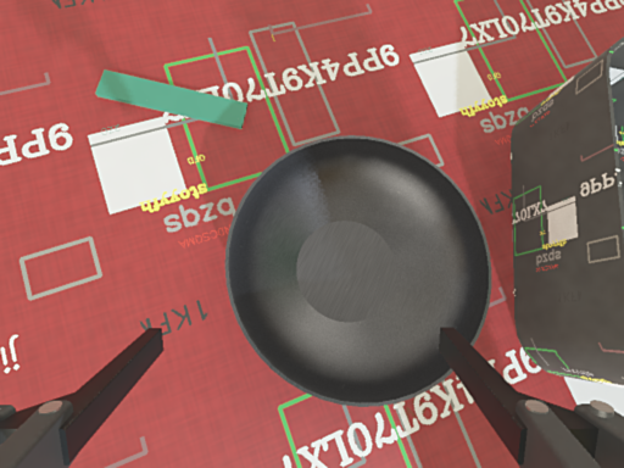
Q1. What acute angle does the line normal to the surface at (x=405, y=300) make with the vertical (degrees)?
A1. ~25 degrees

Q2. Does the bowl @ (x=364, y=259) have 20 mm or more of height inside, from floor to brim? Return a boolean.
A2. true

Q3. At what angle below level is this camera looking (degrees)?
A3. ~75 degrees

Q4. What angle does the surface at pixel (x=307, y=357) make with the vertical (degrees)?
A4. ~50 degrees

